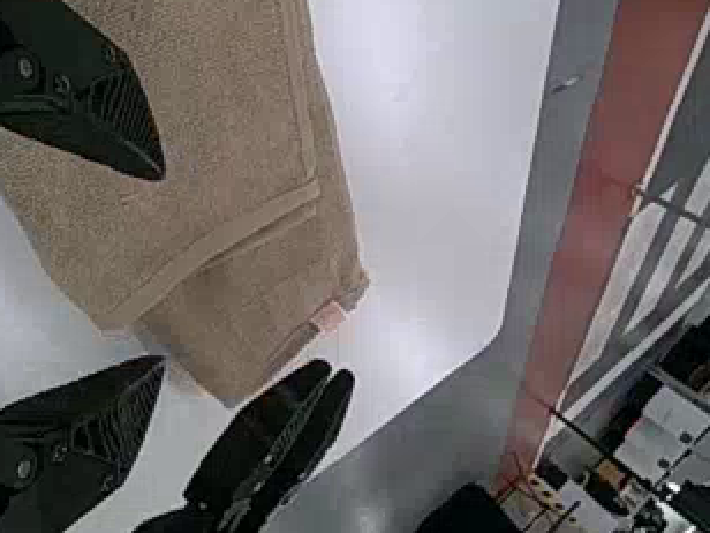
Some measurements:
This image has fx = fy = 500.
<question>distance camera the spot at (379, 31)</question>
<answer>Approximately 327 mm</answer>
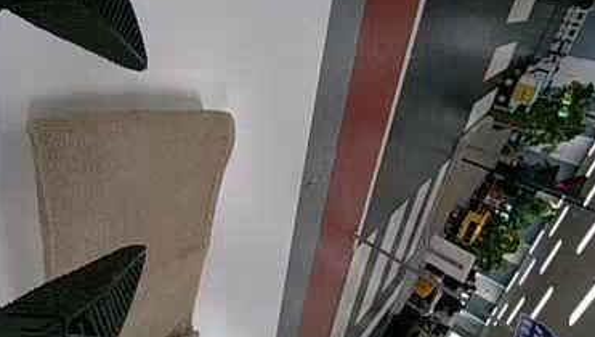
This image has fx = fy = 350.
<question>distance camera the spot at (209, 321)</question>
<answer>Approximately 543 mm</answer>
